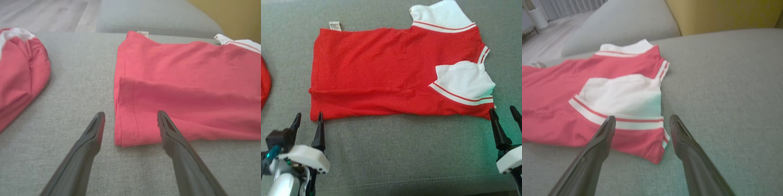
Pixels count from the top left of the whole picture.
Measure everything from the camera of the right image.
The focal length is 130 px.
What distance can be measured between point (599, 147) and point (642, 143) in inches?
3.38

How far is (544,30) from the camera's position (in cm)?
257.2

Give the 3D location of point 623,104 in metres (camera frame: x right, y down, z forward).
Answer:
(-0.036, 0.008, 0.161)

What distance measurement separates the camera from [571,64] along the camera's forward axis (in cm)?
30.8

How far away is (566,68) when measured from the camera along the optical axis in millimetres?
304

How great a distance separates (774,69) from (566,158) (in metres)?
0.35

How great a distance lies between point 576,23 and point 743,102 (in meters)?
3.12

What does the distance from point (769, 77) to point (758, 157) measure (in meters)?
0.14

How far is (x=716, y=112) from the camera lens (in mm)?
189

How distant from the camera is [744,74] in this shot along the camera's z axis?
0.24 meters

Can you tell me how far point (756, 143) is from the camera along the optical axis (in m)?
0.16

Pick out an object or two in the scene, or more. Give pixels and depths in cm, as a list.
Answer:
- white sleeve (623, 95): 18.1 cm
- yellow backrest (724, 13): 46.3 cm

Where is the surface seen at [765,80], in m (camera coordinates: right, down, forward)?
(0.176, -0.028, 0.222)

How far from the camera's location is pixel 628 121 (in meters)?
0.16

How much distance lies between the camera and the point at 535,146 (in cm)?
18.0

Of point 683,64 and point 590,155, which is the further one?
point 683,64

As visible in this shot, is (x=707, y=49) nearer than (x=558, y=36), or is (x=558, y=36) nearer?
(x=707, y=49)

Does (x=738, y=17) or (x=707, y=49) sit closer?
(x=707, y=49)
